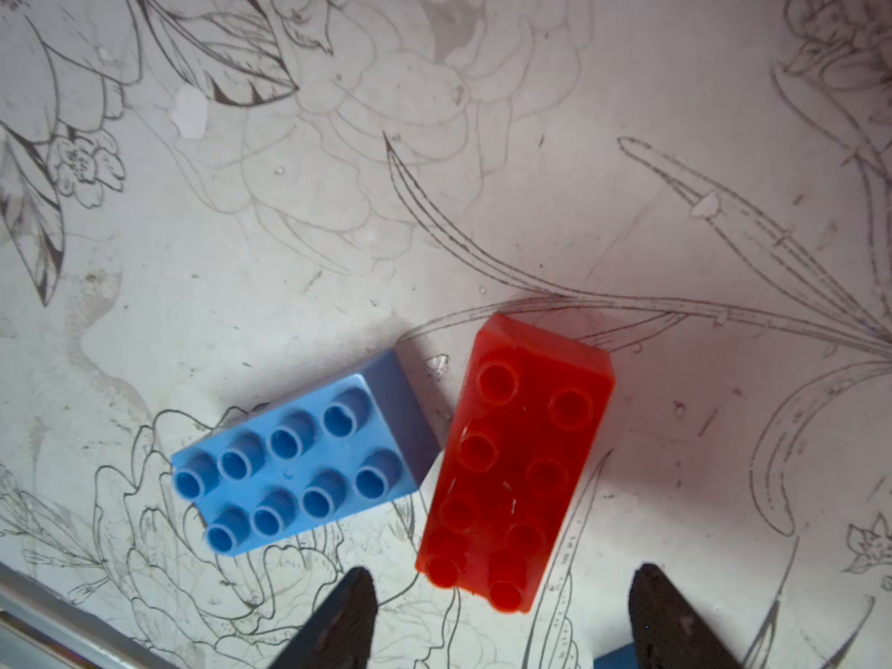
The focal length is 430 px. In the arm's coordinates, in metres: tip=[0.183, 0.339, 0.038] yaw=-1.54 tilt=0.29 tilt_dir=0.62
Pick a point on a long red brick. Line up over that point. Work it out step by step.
Long red brick: at (515, 463)
Where the gripper would land: (511, 561)
Gap right in the picture: about 0.001 m
Gap up in the picture: about 0.024 m
Picture right, in the arm's axes = (cos(yaw), sin(yaw)) = (cos(-1.54), sin(-1.54)) = (0.031, -1.000)
Picture up, in the arm's axes = (-sin(yaw), cos(yaw)) = (1.000, 0.031)
Move = gap right * picture right + gap up * picture up = 0.001 * (0.031, -1.000) + 0.024 * (1.000, 0.031) = (0.024, 0.000) m
Goal = tip + move = (0.183, 0.339) + (0.024, 0.000) = (0.207, 0.339) m
Length of the move = sqrt(0.024^2 + 0.000^2) = 0.024 m
Already lined up (within 0.02 m)? 0.024 >= 0.02, so no
